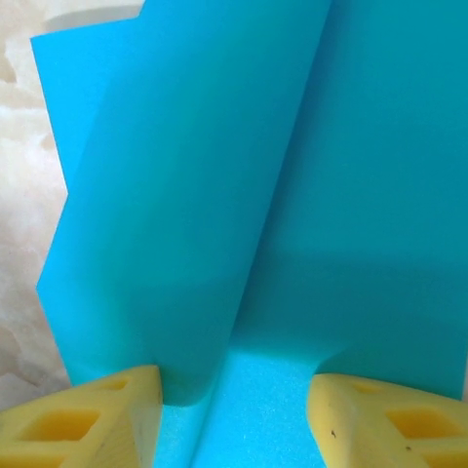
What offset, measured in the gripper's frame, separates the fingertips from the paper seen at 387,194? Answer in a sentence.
Move the gripper 2.5cm to the right, 5.0cm up and 0.5cm back.
